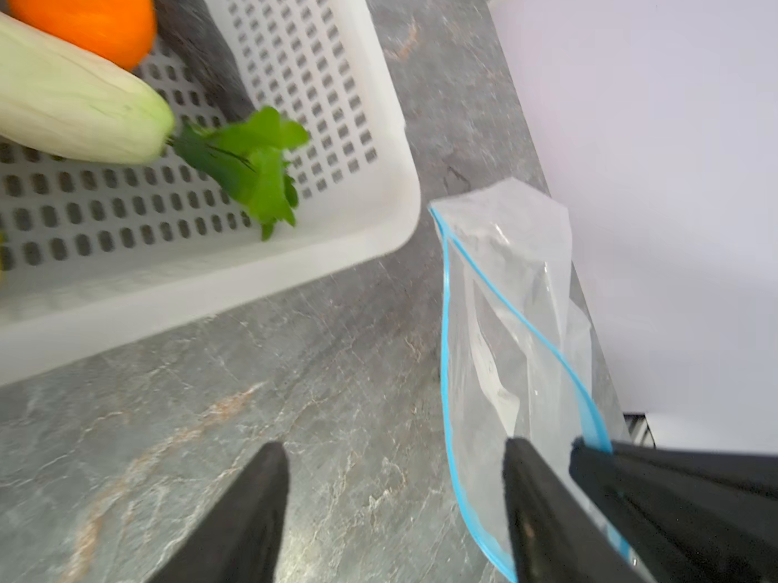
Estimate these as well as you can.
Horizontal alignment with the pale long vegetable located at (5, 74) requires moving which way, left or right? In this image, the pale long vegetable located at (5, 74) sits on the gripper's left.
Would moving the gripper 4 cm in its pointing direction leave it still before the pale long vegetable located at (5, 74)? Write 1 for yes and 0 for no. 1
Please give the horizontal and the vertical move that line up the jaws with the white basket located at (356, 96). To center the white basket located at (356, 96) on the tool axis, the gripper moves 1.6 cm to the left and 6.6 cm up.
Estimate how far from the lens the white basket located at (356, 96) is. The distance from the camera to the white basket located at (356, 96) comes out to 21.5 cm.
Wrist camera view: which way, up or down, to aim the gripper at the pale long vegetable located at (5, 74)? In the wrist camera frame, the gripper points at the pale long vegetable located at (5, 74) by going up.
